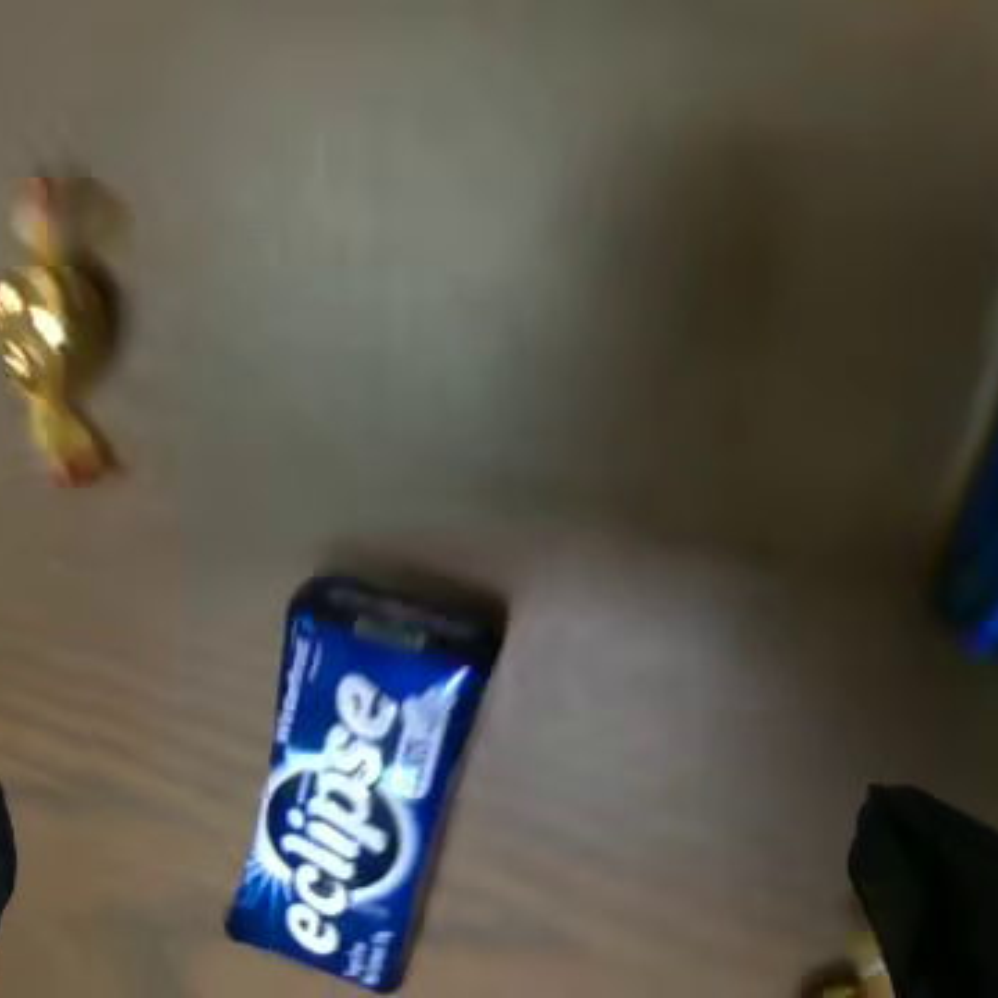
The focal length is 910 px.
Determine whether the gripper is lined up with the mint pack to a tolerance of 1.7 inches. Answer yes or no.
No
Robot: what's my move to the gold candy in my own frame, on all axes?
2.9 inches to the left; 0.9 inches up; 3.6 inches forward
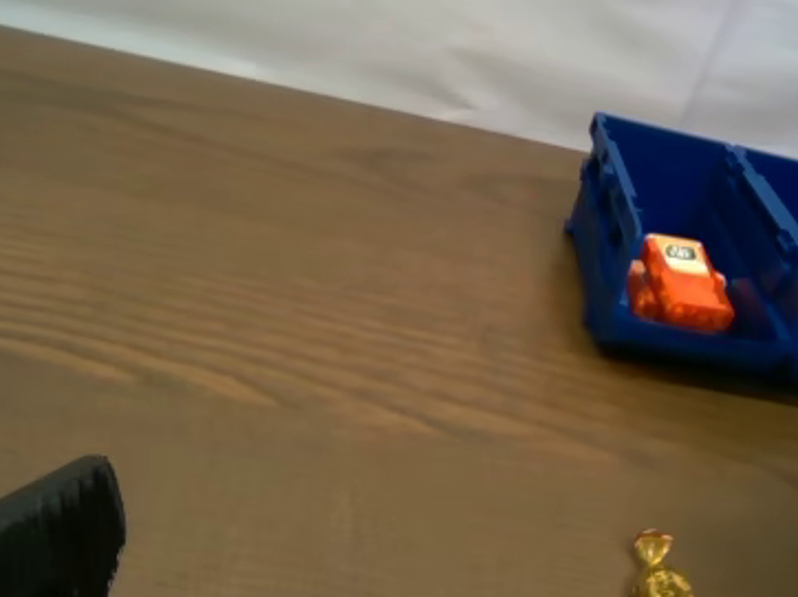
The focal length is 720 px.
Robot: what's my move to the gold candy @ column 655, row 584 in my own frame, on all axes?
2.8 inches to the right; 6.4 inches down; 4.7 inches forward
